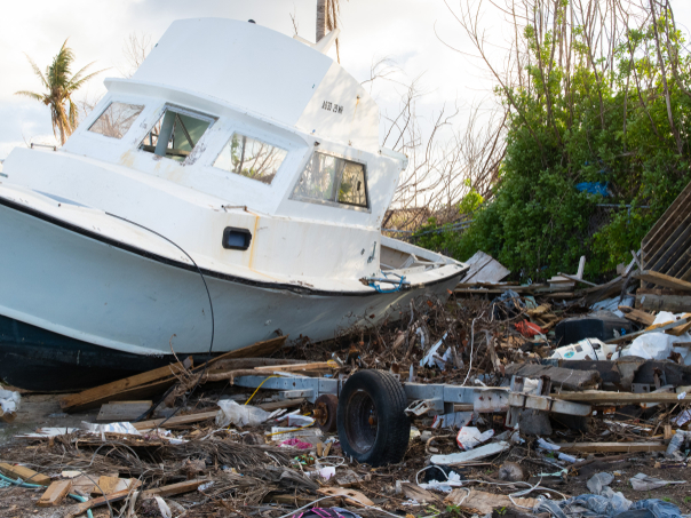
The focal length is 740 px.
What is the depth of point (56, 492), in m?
3.990
